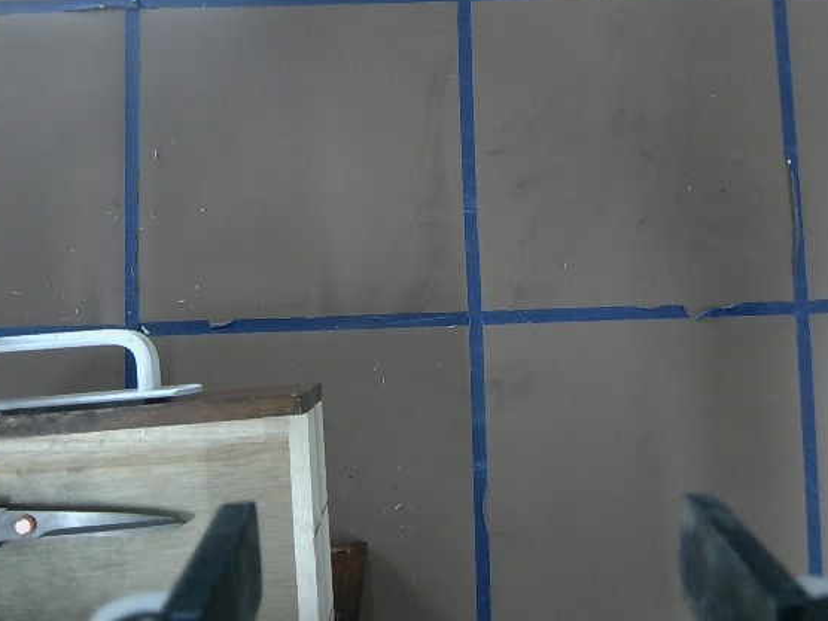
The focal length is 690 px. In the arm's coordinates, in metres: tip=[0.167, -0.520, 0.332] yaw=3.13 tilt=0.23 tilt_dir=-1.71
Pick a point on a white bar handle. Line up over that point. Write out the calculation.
White bar handle: at (133, 341)
Going straight down, the gripper lands at: (420, 405)
Gap right in the picture ≈ -0.192 m
Gap up in the picture ≈ 0.048 m
Picture right, in the arm's axes = (cos(yaw), sin(yaw)) = (cos(3.13), sin(3.13)) = (-1.000, 0.012)
Picture up, in the arm's axes = (-sin(yaw), cos(yaw)) = (-0.012, -1.000)
Move = gap right × picture right + gap up × picture up = -0.192 × (-1.000, 0.012) + 0.048 × (-0.012, -1.000) = (0.191, -0.050) m
New position = tip + move = (0.167, -0.520) + (0.191, -0.050) = (0.358, -0.570) m
Distance to move = √(0.191² + (-0.050)²) = 0.197 m
Already lined up (within 0.02 m)? 0.197 ≥ 0.02, so no
